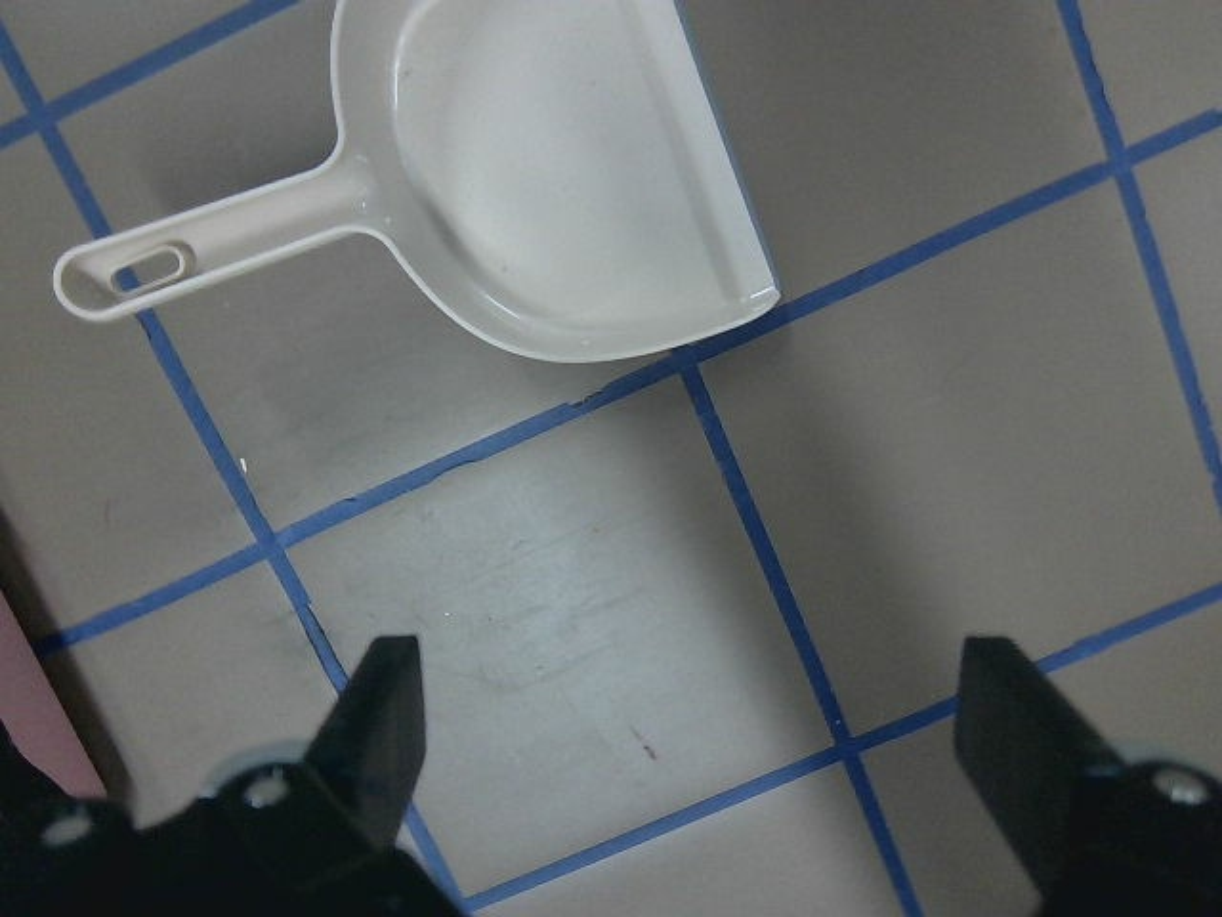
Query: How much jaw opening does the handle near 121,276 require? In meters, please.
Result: 0.04
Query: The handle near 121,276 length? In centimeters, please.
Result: 15
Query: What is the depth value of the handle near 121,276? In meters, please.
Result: 0.45
